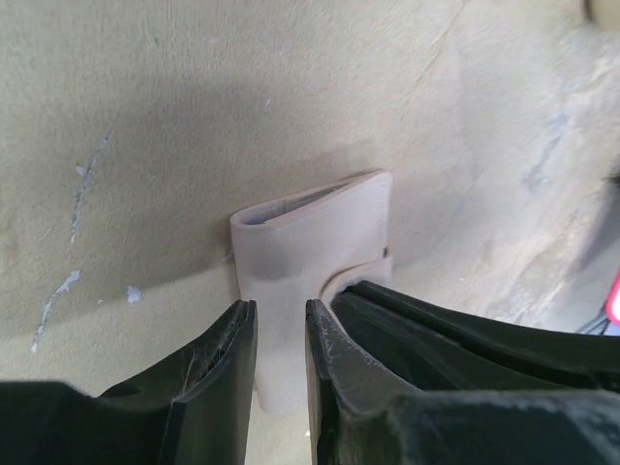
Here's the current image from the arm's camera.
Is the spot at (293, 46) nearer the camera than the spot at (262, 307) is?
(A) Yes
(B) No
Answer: (A) Yes
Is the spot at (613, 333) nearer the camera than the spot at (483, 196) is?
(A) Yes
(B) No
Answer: (B) No
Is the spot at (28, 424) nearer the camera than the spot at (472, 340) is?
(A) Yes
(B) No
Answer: (A) Yes
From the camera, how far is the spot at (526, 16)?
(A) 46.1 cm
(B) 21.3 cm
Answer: (B) 21.3 cm
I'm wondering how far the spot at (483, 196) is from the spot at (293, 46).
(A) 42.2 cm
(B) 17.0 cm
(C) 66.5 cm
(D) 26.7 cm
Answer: (B) 17.0 cm
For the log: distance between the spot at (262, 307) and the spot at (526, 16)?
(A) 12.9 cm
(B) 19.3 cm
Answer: (B) 19.3 cm
